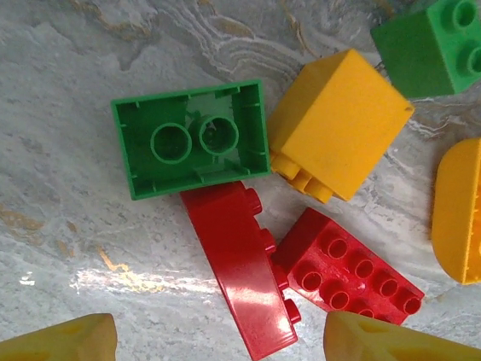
### After a horizontal flip (left swapped with right), which half of the image would the loose yellow brick at <336, 120> be in, left or right?
Left

### If the wrist camera rolled 180 degrees about its lens axis, on which side of the loose yellow brick at <336, 120> would the sloped red brick at <240, 269> appear, right or left?
Right

### Suppose the wrist-camera picture is spun 180 degrees. Of the loose yellow brick at <336, 120> or the sloped red brick at <240, 269>, which ends up closer to the image's top?
The sloped red brick

### To keep a napkin apart from the flat red brick at <347, 277>, which side of the photo, right or left, should it be placed on?
Left

